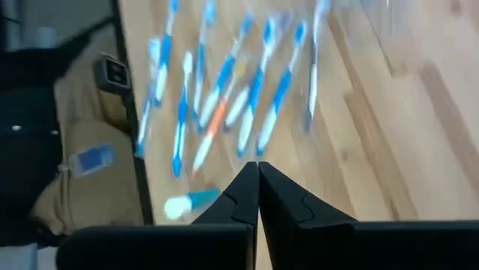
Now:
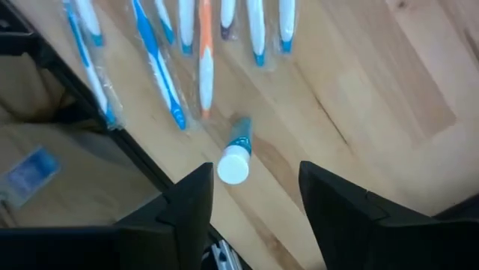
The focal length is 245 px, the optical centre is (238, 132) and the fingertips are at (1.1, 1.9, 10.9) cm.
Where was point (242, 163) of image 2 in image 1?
[180, 208]
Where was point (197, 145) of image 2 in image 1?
[179, 191]
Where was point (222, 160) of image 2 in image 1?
[169, 200]
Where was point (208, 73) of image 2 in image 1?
[204, 149]
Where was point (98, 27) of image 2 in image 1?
[160, 96]
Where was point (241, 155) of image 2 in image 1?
[182, 204]
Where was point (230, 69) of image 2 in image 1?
[220, 152]
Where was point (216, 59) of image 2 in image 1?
[214, 143]
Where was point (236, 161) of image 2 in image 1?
[177, 205]
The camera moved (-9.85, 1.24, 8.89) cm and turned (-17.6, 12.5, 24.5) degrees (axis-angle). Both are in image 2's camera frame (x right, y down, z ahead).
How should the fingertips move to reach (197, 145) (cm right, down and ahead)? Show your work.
Match in image 1: (179, 191)
Lens distortion: small
With the camera's turn undone = (179, 191) rotated by (17.6, -12.5, -24.5) degrees = (139, 149)
Disparity in x = 139 - 197 = -58 px
Pixels from centre = 139 - 238 = -99 px
Depth = (focal length * move right - pixels from centre * move ahead) / disparity = (245 * (-9.85) - (-99) * 8.89) / (-58) = (-2413.25 - (-880.11)) / (-58) = -1533.14 / (-58) = 26.4 cm
Right of the camera = (x - centre x) * depth / focal length = (197 - 238) * 26.4 / 245 = -4.4 cm
Down from the camera = (y - centre y) * depth / focal length = (145 - 132) * 26.4 / 245 = 1.4 cm
Offset = (right, down, depth) - fingertips = (-4.4, 1.4, 26.4) - (1.1, 1.9, 10.9) = (-5.5, -0.5, 15.5) cm
If I closed now, would that point be between the fingertips? no
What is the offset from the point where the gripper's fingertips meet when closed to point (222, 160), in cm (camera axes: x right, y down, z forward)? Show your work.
Match in image 1: (169, 200)
Lens distortion: small
With the camera's turn undone = (169, 200) rotated by (17.6, -12.5, -24.5) degrees = (134, 161)
Disparity in x = 134 - 222 = -88 px
Pixels from centre = 134 - 238 = -104 px
Depth = (focal length * move right - pixels from centre * move ahead) / disparity = (245 * (-9.85) - (-104) * 8.89) / (-88) = (-2413.25 - (-924.56)) / (-88) = -1488.69 / (-88) = 16.9 cm
Right of the camera = (x - centre x) * depth / focal length = (222 - 238) * 16.9 / 245 = -1.1 cm
Down from the camera = (y - centre y) * depth / focal length = (160 - 132) * 16.9 / 245 = 1.9 cm
Offset = (right, down, depth) - fingertips = (-1.1, 1.9, 16.9) - (1.1, 1.9, 10.9) = (-2.2, 0.0, 6.0) cm
If I closed now, would that point be between the fingertips? no
